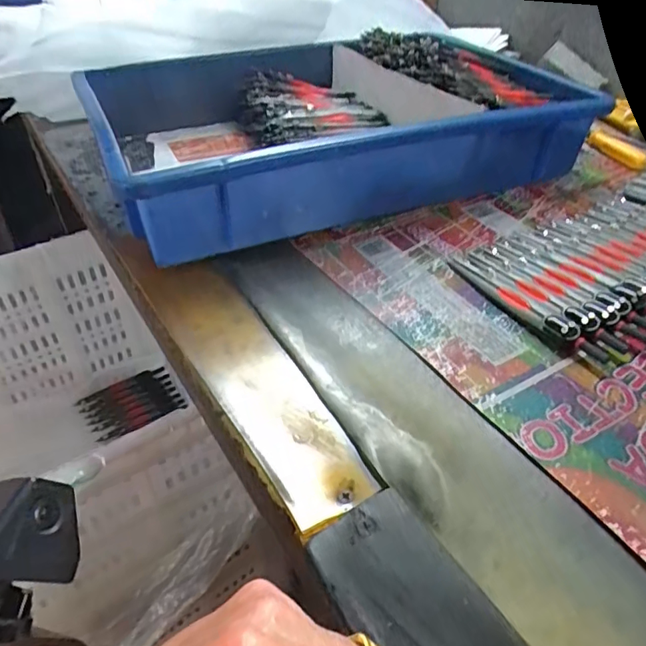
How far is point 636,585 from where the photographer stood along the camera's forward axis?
0.21m

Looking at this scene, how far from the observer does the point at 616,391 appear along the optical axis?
0.29 m

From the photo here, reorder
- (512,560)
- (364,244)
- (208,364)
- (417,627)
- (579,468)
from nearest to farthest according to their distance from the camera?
(417,627) < (512,560) < (579,468) < (208,364) < (364,244)

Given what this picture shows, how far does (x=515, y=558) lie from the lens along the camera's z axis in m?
0.22

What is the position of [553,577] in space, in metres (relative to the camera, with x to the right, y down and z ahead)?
(0.095, 0.105, 0.211)

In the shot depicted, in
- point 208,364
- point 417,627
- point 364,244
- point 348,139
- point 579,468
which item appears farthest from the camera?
point 364,244

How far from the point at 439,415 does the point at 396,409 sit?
0.077ft

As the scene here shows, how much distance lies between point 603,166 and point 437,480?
423 mm

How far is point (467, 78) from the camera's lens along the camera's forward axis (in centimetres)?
45.7

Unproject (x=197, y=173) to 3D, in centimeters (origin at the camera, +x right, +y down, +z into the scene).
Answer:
(-7.7, -9.2, 31.4)

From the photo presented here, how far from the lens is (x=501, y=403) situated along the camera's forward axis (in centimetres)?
27.9

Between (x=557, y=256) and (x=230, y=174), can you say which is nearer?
(x=230, y=174)

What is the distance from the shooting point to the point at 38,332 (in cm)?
66.3

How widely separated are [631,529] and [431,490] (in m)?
0.09

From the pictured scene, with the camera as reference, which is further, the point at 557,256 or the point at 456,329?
the point at 557,256

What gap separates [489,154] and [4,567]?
1.410 feet

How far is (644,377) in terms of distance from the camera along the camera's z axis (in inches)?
11.65

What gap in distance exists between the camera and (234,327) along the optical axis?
1.089 feet

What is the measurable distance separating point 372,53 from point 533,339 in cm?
39.8

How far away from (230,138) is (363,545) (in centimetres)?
46.0

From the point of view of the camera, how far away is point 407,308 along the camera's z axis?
0.34 meters

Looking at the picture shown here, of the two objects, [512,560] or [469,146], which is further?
[469,146]

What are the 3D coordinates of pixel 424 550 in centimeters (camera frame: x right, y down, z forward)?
(4.1, 9.3, 20.9)
